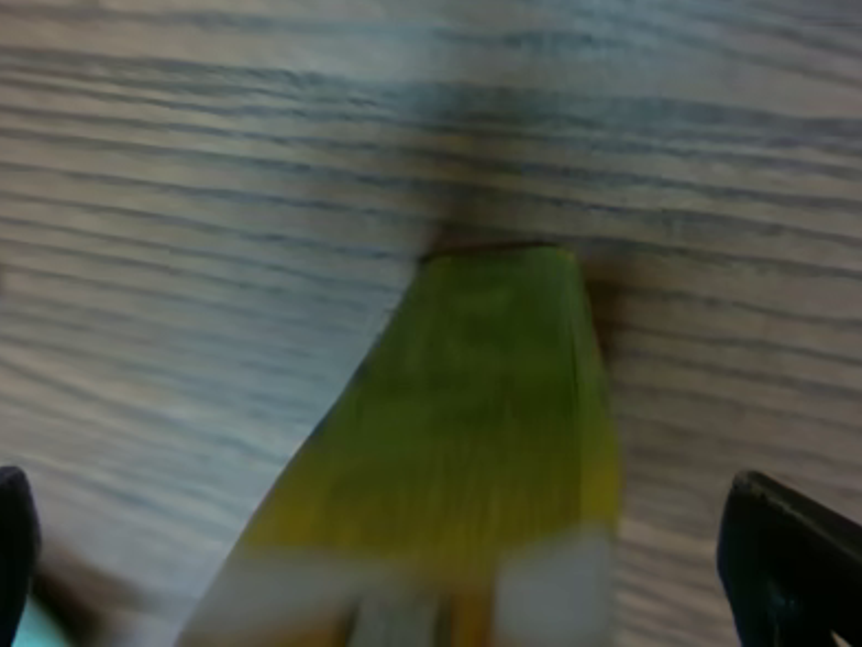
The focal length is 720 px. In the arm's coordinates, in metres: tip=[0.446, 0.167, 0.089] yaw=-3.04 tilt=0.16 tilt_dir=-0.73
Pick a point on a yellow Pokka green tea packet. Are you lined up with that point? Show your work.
Yellow Pokka green tea packet: at (484, 483)
Going straight down, the gripper lands at: (396, 384)
Error right in the image ≈ 0.014 m
Error up in the image ≈ 0.008 m (measured in the arm's xy plane; from this camera angle, the point appears below the landing spot)
Image right, in the arm's axes = (cos(yaw), sin(yaw)) = (cos(-3.04), sin(-3.04)) = (-0.995, -0.101)
Image up, in the arm's axes = (-sin(yaw), cos(yaw)) = (0.101, -0.995)
Move = error right * image right + error up * image up = 0.014 * (-0.995, -0.101) + 0.008 * (0.101, -0.995) = (-0.013, -0.009) m
Goal = tip + move = (0.446, 0.167) + (-0.013, -0.009) = (0.433, 0.158) m
Distance to move = sqrt((-0.013)^2 + (-0.009)^2) = 0.016 m
Lined up (within 0.02 m)? 0.016 < 0.02, so yes
